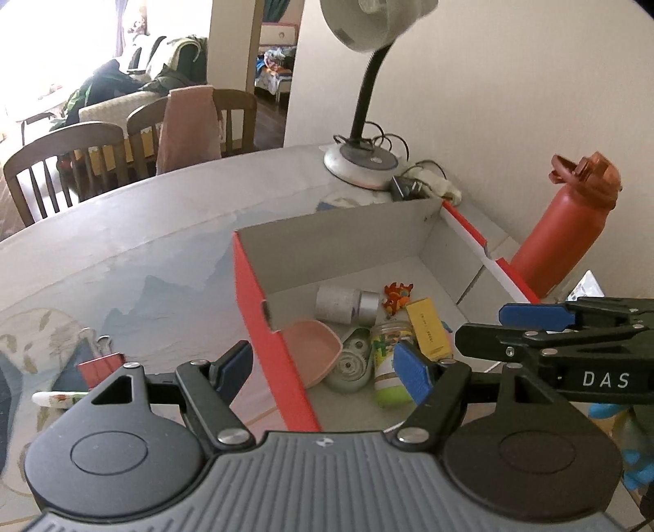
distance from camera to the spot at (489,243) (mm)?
527
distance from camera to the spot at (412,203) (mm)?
365
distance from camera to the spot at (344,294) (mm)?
321
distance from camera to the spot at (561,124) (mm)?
420
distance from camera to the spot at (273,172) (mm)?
555
